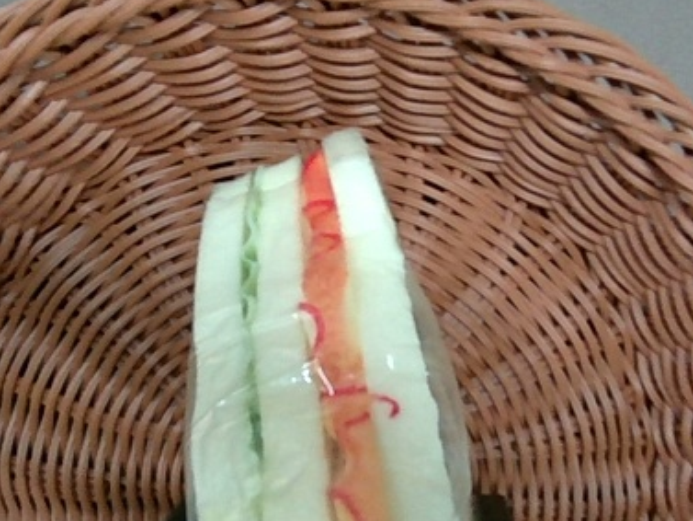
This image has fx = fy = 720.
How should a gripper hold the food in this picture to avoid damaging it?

Grip it gently by its sides with light pressure, so the soft bread and filling aren't squashed.

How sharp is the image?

Slightly soft and grainy

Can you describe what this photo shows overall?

A wrapped sandwich made with white bread is seen from above, with a green layer and an orange-red layer showing between the slices. Behind it is a round, brown woven basket, with a bit of grey surface visible at the top corners. Small dark shapes, probably the gripper's tips, show at the bottom edge on either side of the sandwich.

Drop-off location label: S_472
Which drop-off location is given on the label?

The label gives the drop-off location as S_472.

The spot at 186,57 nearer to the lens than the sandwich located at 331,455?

No.

